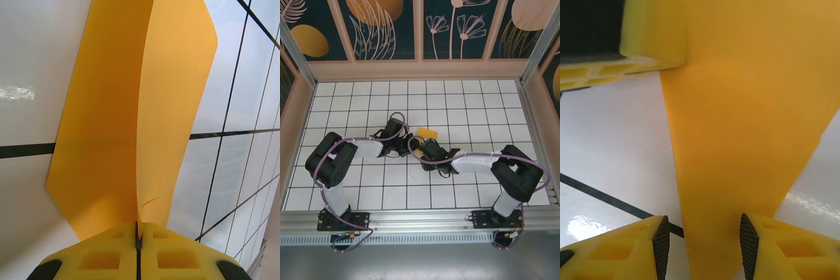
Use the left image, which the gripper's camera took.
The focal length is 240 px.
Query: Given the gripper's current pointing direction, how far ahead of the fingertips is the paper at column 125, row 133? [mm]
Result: 12 mm from the fingertips.
